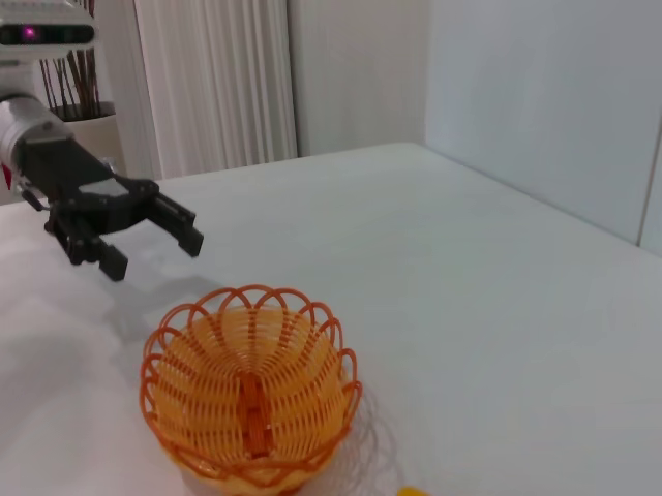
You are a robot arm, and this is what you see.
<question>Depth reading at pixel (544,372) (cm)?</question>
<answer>About 41.5 centimetres.</answer>
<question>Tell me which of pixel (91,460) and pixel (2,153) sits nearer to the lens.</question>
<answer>Pixel (91,460).</answer>
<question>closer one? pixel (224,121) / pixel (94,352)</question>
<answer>Pixel (94,352).</answer>
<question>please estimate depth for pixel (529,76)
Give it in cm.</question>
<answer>About 69.7 centimetres.</answer>
